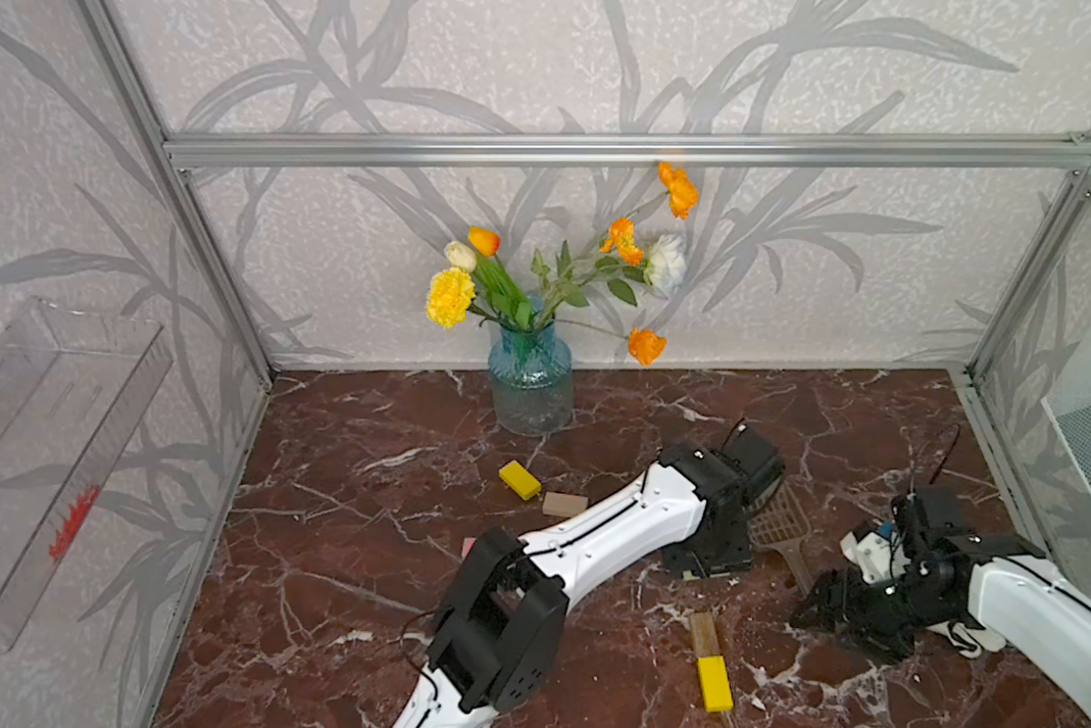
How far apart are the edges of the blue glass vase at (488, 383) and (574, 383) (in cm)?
12.3
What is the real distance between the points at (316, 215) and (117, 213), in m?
0.242
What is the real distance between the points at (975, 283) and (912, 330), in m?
0.115
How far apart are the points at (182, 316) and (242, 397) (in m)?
0.208
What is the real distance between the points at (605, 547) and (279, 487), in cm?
66.3
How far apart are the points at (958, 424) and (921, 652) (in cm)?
41.0
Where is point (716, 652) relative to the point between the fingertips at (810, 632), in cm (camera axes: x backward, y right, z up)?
-4.0, -10.2, -3.5
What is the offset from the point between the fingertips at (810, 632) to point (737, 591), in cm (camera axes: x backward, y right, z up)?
-11.2, -6.3, 2.4
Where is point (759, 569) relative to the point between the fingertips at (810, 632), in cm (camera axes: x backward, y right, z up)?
-12.9, -3.0, 5.0
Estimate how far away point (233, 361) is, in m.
1.189
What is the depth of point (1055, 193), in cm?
103.3
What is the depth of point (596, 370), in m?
1.231
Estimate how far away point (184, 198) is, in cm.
99.1
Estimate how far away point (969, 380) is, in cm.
125.6
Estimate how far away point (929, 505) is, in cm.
73.5
